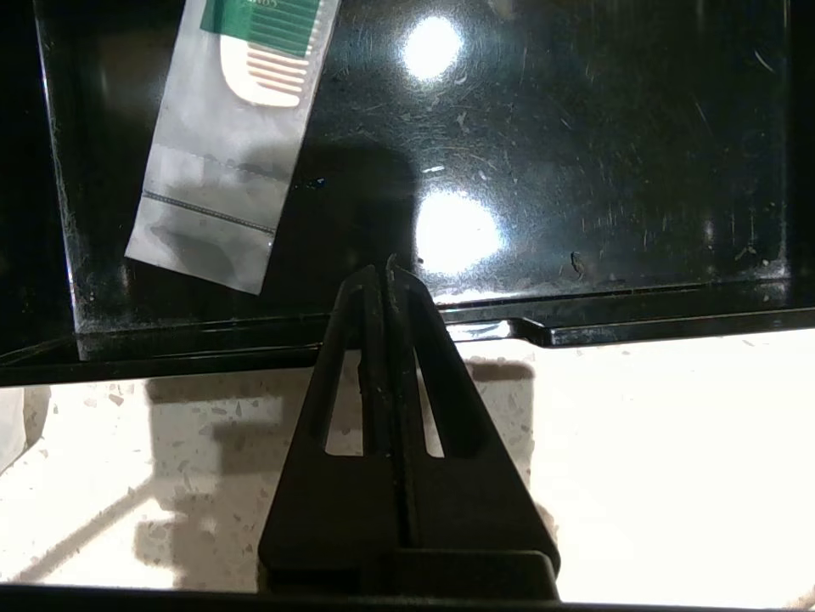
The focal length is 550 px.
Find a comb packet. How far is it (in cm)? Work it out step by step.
Position in the image: (225, 144)
Edges: (160, 110), (300, 148)
Size in the image = sqrt((300 - 160)**2 + (148 - 110)**2) = 145 px
Actual size ~ 4.0 cm
Depth = focal length * actual size / size in the image = 550 * 4.0 / 145 = 15.2 cm
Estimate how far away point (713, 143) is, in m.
0.148
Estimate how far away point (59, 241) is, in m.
0.157
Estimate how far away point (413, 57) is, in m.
0.148
